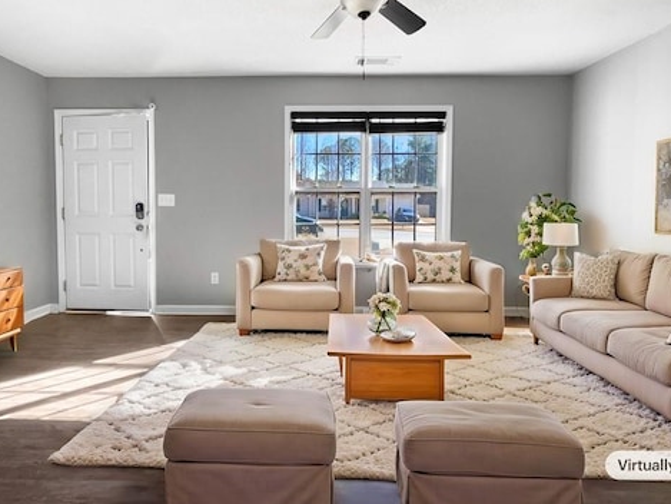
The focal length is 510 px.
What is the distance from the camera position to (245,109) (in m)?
5.51

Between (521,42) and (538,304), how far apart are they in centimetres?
223

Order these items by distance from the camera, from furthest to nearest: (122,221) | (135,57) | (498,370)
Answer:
(122,221) > (135,57) > (498,370)

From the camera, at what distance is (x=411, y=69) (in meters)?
5.24

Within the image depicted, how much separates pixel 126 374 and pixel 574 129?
4964 millimetres

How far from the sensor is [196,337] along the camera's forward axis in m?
4.64

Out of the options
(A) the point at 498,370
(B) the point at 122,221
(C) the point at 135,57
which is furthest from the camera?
(B) the point at 122,221

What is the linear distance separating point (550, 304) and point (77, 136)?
503cm

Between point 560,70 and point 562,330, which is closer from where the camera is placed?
point 562,330

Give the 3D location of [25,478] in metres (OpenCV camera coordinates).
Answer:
(-1.38, 1.00, 2.28)

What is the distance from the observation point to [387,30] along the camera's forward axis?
403 cm

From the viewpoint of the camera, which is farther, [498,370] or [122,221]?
[122,221]

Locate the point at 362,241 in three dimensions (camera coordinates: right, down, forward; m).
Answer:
(0.30, -0.13, 5.80)

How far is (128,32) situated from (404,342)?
3.24 metres

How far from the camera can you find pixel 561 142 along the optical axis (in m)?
5.62

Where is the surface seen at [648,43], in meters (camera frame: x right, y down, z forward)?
(2.58, -1.72, 4.23)

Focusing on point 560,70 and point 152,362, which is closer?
point 152,362

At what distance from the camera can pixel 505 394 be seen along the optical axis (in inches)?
133

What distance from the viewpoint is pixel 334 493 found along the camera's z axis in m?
2.22

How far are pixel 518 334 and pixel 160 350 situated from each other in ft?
10.6

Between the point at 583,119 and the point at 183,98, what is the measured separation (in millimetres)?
4246

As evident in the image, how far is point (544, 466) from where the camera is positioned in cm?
192

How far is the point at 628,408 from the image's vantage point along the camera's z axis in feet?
10.4
